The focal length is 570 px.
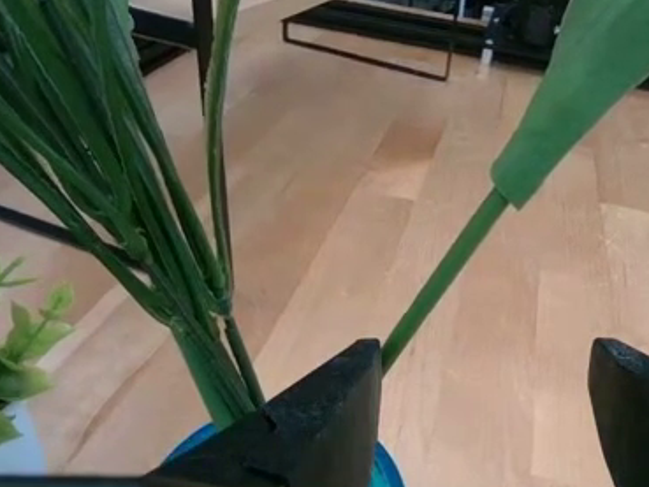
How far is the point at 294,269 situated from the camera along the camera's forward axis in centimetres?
35.8

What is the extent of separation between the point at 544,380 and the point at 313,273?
15.0 cm

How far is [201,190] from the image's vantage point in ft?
1.391

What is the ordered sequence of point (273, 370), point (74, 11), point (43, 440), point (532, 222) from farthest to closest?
point (532, 222) > point (273, 370) > point (43, 440) > point (74, 11)

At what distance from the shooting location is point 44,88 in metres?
0.094

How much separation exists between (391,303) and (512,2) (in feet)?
1.752

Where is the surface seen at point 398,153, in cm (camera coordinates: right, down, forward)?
(6.4, -7.6, 48.6)

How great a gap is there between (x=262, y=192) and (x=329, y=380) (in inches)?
13.73

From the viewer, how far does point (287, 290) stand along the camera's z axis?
13.43 inches

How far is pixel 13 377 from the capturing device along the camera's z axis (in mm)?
182

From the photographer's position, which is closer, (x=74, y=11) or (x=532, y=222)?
(x=74, y=11)

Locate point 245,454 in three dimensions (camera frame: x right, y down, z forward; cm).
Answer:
(-0.9, 2.4, 6.5)

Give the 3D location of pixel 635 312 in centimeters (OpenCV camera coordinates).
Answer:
(19.5, 4.3, 33.1)

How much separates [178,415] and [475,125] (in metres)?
0.395

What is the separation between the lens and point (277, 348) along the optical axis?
0.998 ft

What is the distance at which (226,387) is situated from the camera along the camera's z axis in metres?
0.119

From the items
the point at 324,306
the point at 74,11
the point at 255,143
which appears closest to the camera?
the point at 74,11

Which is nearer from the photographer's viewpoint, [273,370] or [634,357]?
[634,357]

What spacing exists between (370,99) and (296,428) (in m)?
0.537

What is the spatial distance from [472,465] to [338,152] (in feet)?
0.983

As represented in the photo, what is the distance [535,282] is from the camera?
1.153 ft

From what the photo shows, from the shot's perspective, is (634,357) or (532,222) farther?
(532,222)

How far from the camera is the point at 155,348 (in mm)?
304
